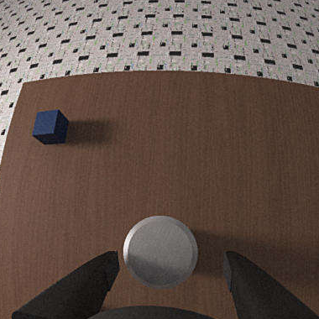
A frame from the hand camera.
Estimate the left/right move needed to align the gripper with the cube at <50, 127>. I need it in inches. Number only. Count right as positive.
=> -6.7
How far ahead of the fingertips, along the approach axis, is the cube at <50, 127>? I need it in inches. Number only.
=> 5.9
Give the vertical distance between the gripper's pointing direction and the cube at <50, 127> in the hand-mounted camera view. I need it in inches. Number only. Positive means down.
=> -4.1
